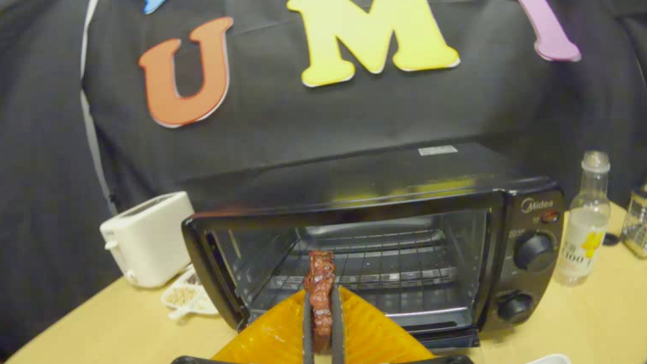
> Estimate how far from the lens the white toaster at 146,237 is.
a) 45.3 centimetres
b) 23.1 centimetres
a
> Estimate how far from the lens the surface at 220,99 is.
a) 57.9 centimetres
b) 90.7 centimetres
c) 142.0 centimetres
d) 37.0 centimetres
a
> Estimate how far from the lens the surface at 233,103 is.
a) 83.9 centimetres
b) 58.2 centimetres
b
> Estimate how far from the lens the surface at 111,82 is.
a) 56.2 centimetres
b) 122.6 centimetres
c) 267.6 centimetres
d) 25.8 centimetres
a
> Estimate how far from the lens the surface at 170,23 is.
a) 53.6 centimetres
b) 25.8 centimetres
a
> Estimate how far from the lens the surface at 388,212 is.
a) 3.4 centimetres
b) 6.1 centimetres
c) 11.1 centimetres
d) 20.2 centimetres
d
